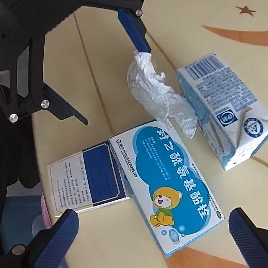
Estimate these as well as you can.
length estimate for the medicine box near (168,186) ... 111 millimeters
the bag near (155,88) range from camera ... 154 millimeters
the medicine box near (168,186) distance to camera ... 155 millimeters
